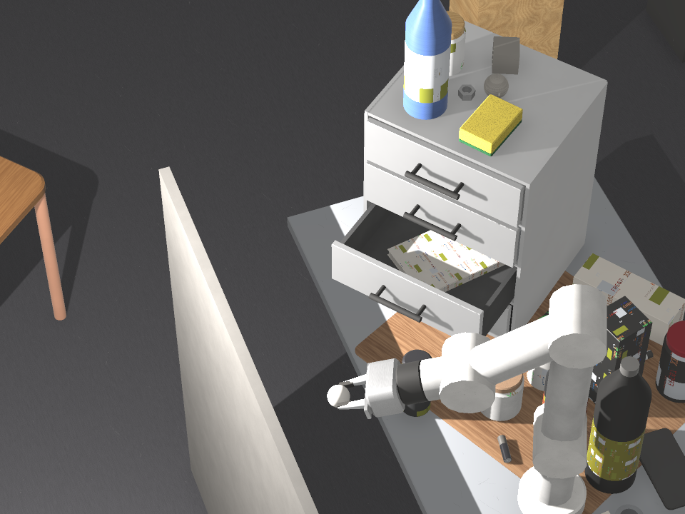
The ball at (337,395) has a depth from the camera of three hundred fifteen centimetres.
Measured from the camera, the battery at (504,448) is three hundred forty centimetres away.
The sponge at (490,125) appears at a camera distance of three hundred twenty-eight centimetres.
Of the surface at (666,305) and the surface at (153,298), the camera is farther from the surface at (153,298).
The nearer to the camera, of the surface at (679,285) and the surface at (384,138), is the surface at (384,138).
